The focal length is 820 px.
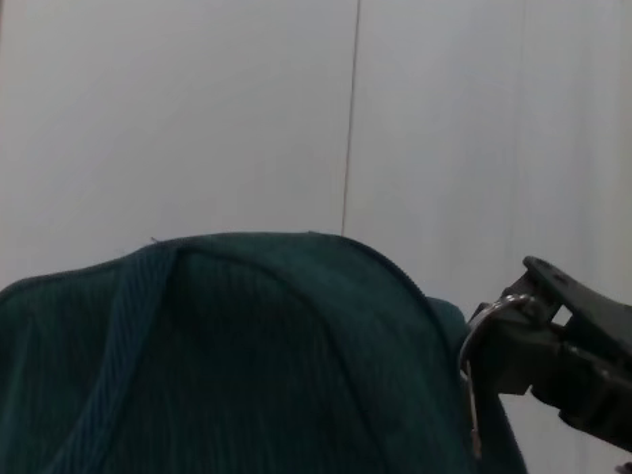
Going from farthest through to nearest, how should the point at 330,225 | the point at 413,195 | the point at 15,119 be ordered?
the point at 413,195 > the point at 330,225 > the point at 15,119

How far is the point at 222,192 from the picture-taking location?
2.197 feet

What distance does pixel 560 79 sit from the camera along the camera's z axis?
1228 mm

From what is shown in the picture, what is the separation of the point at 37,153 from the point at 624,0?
1.211 m

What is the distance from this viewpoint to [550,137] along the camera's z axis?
1.199 m

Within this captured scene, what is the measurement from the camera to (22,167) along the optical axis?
1.710ft

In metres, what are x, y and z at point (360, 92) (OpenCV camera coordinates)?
(0.045, -0.145, 0.826)

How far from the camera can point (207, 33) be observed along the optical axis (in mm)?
654

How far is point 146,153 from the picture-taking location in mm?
604

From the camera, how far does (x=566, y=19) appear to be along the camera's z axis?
1.240m

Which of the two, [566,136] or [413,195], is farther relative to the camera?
[566,136]

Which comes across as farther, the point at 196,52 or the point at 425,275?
the point at 425,275

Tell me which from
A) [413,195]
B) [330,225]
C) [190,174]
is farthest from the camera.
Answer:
[413,195]

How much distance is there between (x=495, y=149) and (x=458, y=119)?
0.104 metres

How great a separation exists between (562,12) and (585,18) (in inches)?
3.80

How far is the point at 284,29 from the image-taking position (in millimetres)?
730

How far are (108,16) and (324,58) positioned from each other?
253 millimetres

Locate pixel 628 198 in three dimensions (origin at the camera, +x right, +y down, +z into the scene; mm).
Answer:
(547, -68, 1483)

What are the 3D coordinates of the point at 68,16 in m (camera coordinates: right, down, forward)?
(-0.167, -0.148, 0.548)

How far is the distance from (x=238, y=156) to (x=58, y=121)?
0.581 feet

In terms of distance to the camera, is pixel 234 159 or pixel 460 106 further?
pixel 460 106

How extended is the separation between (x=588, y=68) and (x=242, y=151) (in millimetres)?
816

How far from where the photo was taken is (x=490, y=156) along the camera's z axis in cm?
105.0
